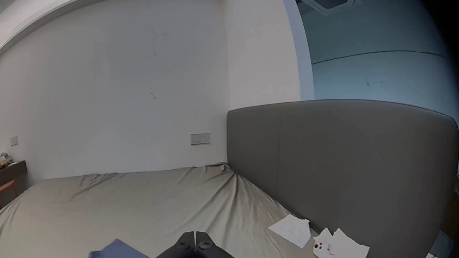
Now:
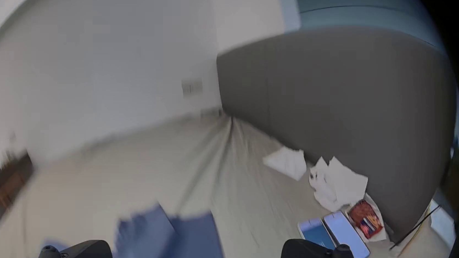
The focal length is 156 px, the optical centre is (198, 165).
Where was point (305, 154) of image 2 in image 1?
[310, 223]
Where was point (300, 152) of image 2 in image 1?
[306, 221]
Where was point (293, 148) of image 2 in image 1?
[298, 216]
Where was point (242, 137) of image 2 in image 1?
[247, 199]
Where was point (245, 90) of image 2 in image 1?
[254, 151]
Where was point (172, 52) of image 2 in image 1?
[187, 101]
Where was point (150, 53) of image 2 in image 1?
[165, 98]
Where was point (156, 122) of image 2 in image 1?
[160, 168]
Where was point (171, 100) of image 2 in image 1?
[179, 149]
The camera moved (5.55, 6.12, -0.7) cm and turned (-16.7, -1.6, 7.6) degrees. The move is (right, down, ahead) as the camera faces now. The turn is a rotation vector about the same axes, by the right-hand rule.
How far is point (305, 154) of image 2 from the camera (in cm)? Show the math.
Match in image 1: (310, 223)
Lens distortion: too large to triangulate
Estimated depth ≈ 54.0 cm
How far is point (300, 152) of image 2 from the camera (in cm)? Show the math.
Match in image 1: (306, 221)
Lens distortion: too large to triangulate
Estimated depth ≈ 55.2 cm
